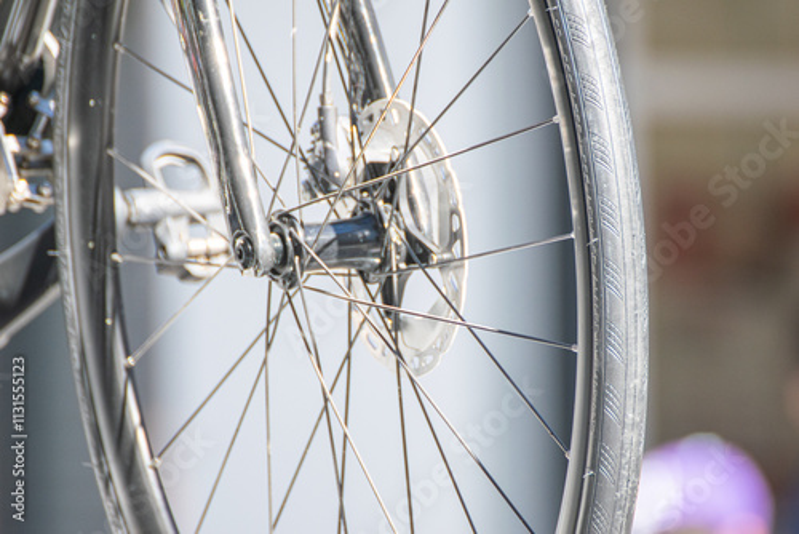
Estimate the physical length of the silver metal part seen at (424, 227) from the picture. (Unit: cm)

about 17cm

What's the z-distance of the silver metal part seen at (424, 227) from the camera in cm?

about 92cm

